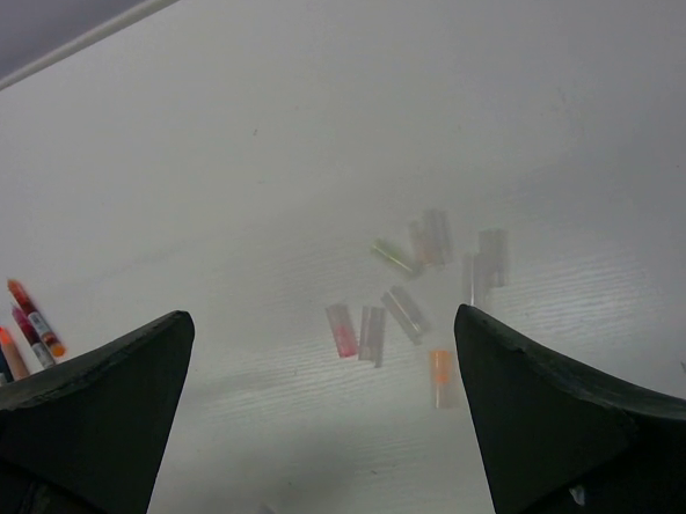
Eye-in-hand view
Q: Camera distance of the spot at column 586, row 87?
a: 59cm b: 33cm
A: b
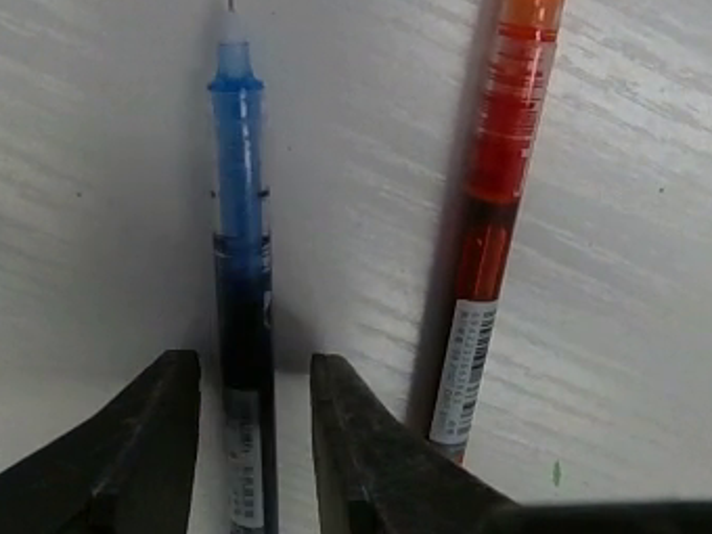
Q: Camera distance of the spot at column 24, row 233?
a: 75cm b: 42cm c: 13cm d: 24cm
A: c
